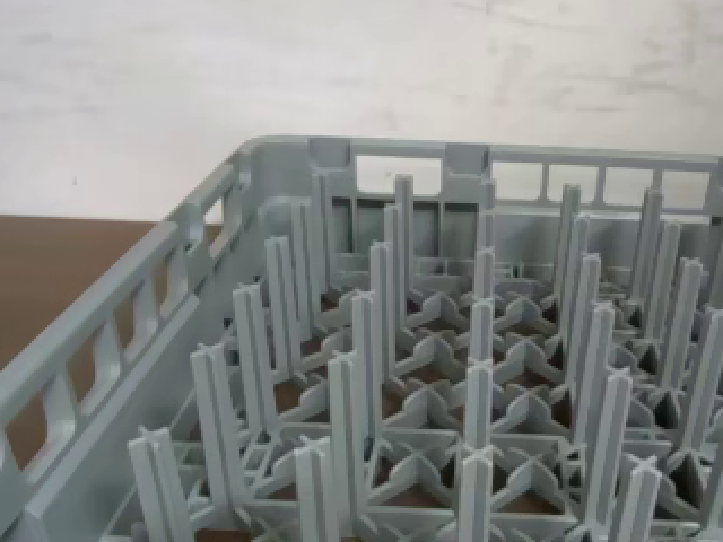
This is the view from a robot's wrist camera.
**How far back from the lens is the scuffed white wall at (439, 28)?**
approx. 56.3 cm

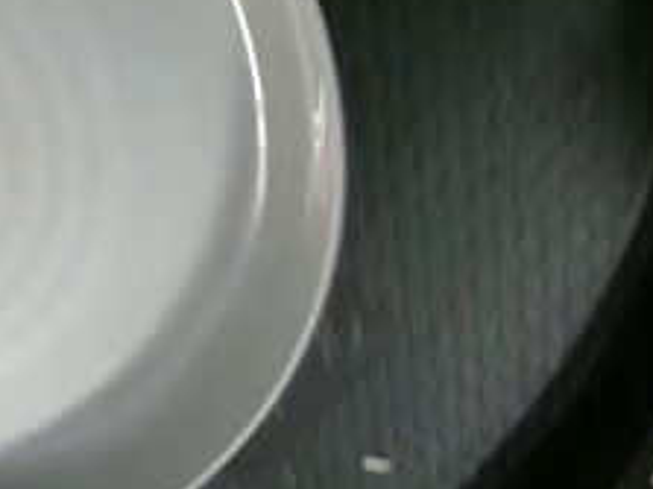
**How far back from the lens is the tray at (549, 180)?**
approx. 18.5 cm

